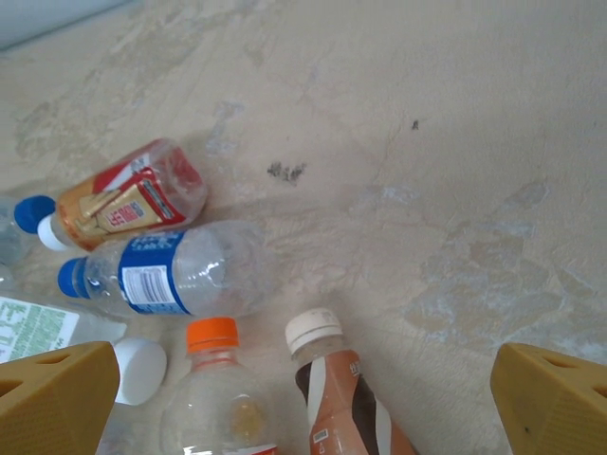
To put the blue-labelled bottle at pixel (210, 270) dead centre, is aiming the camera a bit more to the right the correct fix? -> no
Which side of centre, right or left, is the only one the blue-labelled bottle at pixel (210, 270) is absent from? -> right
